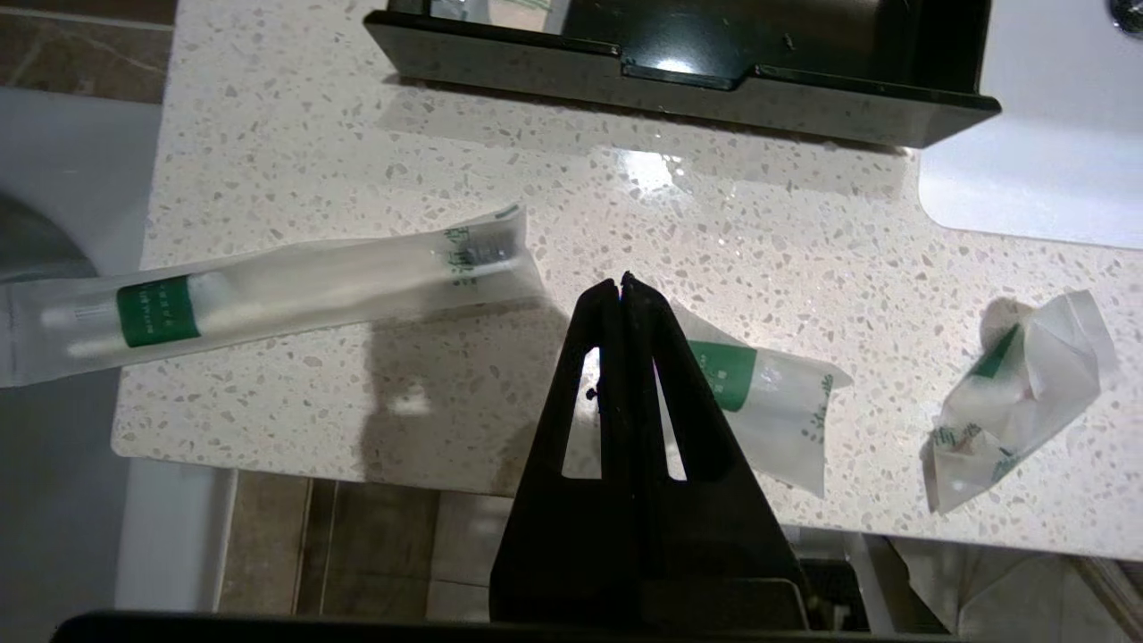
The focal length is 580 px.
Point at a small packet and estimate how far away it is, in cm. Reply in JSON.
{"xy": [768, 394], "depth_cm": 19.4}
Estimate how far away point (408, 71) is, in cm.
22.3
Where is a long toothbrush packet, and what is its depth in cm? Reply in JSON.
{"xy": [269, 299], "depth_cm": 21.9}
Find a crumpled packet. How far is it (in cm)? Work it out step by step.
Position in the image: (1018, 394)
Edge pixels: (923, 473), (1104, 322)
Apparent span = √((1104 − 923)² + (473 − 322)²) = 236 px
Actual span ≈ 8.7 cm
Depth = focal length × actual span ÷ apparent span = 580 × 8.7 ÷ 236 = 21.4 cm
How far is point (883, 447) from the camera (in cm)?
23.3
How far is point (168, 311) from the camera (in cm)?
21.6
